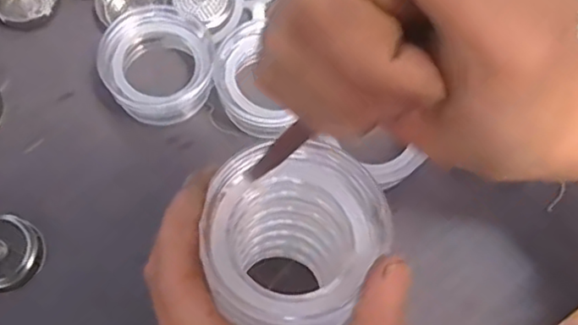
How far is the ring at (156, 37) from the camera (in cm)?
39.2
